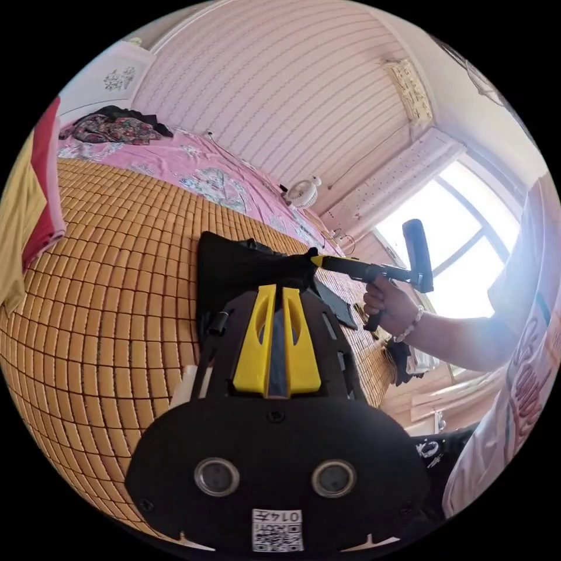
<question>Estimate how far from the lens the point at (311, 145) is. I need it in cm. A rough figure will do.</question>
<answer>137 cm</answer>
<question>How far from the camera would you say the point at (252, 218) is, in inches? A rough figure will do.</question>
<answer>25 in</answer>
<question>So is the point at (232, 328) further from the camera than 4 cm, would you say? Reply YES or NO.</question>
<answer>YES</answer>
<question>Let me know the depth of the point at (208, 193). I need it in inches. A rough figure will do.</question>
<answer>21 in</answer>
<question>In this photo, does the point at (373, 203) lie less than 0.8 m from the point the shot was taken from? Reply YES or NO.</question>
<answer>NO</answer>
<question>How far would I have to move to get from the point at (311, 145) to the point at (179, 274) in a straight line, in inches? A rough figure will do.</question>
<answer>75 in</answer>
